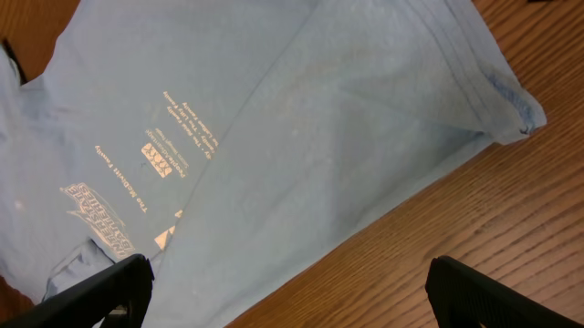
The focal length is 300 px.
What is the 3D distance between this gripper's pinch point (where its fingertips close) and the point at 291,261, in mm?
214

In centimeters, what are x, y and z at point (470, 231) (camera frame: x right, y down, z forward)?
(14.7, 5.6, 23.8)

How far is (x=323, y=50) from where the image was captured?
9.52 inches

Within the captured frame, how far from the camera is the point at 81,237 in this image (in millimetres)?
397

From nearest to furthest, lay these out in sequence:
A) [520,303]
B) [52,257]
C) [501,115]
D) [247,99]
[520,303], [501,115], [247,99], [52,257]

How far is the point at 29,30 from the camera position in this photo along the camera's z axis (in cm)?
34.2

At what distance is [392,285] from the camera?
270mm

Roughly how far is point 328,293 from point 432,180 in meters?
0.15

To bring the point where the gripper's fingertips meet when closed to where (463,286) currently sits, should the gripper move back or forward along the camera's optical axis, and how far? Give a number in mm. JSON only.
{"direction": "back", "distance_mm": 18}

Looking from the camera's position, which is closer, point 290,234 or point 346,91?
point 346,91

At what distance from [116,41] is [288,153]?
0.713 feet

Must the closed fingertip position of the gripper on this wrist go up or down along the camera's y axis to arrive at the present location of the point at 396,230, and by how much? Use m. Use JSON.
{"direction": "down", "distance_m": 0.024}

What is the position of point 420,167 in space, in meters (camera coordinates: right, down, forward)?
(0.106, 0.004, 0.239)

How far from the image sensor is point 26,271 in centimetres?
45.8

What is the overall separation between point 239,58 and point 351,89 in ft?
0.34

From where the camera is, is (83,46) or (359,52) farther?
(83,46)

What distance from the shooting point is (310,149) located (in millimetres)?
265

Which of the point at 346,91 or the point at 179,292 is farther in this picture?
the point at 179,292

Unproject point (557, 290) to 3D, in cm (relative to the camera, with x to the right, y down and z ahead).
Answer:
(20.9, 9.9, 22.8)

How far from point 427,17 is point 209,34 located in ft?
0.60

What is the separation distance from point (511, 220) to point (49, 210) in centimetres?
53.6

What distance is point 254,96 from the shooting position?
27.1 centimetres

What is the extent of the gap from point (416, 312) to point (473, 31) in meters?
0.24

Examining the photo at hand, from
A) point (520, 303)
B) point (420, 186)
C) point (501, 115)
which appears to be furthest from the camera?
point (420, 186)

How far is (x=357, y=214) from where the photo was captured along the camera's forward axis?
266mm

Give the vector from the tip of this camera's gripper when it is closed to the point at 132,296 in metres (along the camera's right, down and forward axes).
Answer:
(-0.045, 0.003, -0.011)

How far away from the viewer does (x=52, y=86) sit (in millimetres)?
350
